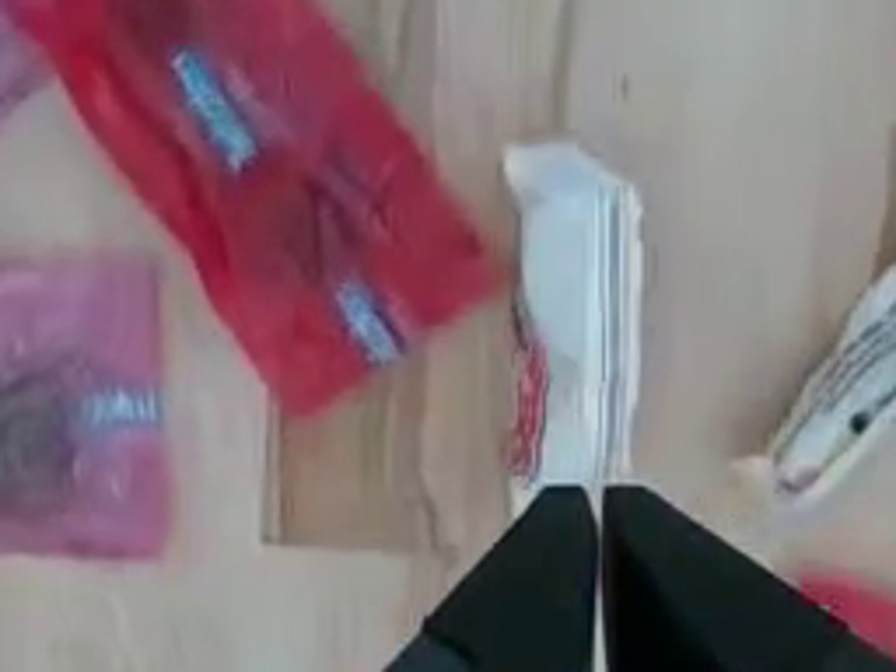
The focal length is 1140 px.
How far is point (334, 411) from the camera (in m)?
0.253
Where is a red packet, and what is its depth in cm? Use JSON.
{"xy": [257, 141], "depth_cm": 24.0}
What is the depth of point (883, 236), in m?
0.264
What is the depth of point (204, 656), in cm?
25.7
